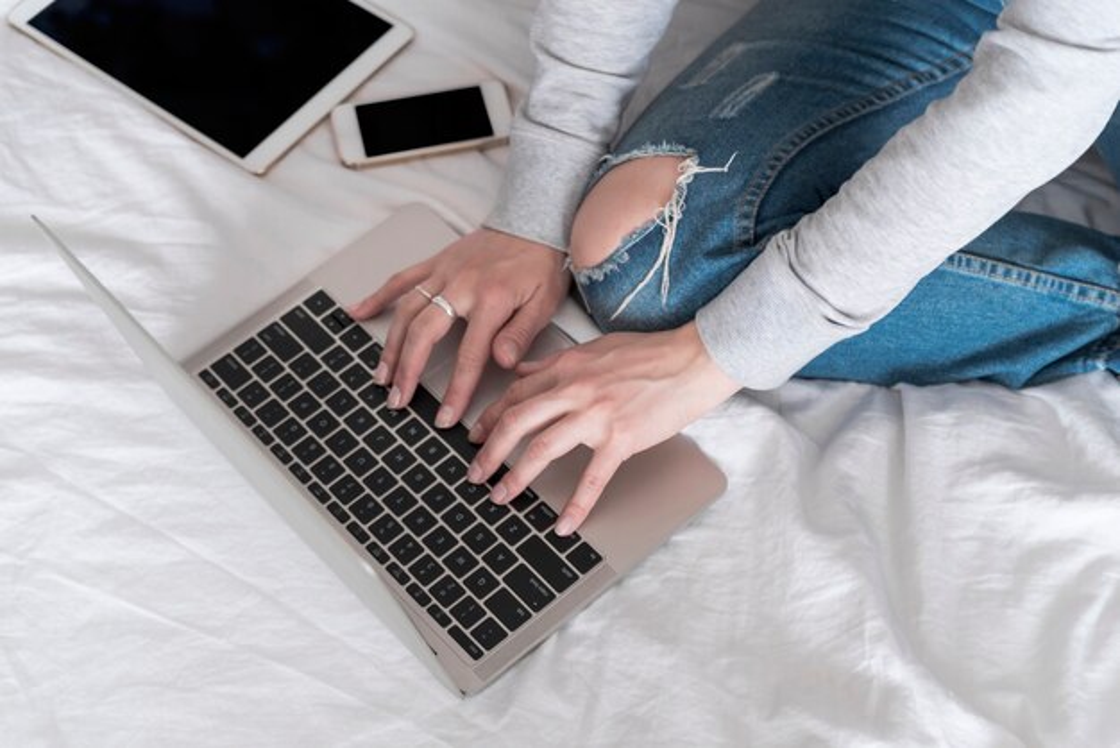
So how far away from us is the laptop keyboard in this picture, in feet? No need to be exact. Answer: 4 feet from the camera.
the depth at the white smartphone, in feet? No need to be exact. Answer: The camera is 5 feet from the white smartphone.
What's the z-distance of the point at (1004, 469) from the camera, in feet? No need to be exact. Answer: It's 4 feet away.
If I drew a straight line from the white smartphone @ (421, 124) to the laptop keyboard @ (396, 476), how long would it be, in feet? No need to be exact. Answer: Roughly 1 foot.
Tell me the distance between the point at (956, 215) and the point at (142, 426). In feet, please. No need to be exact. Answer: Estimated: 2 feet.
